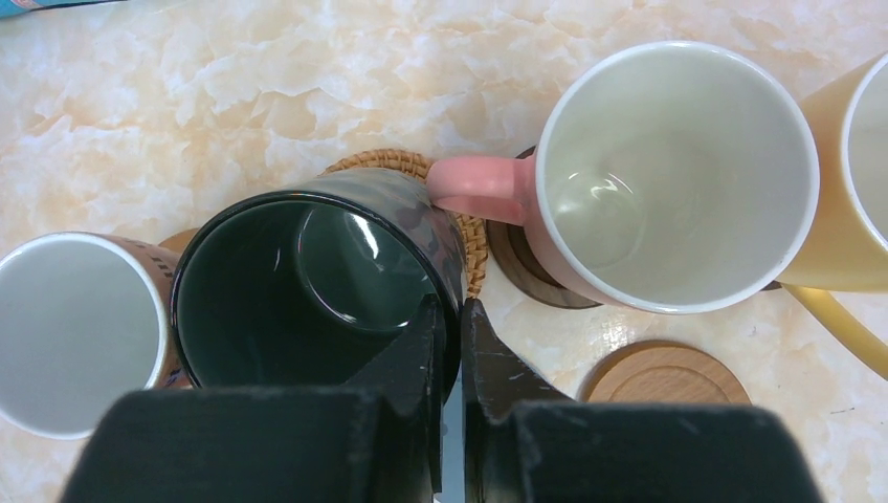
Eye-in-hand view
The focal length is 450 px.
Operator: Dragging the mouse pointer from the pink cup at pixel <661, 196> to the dark cup at pixel <312, 266> in this image, which way would it move, right or left?
Robot: left
Operator: After img = np.fliplr(img), which side of the pink cup at pixel <661, 196> is the dark cup at pixel <312, 266> on, left or right?
Robot: right
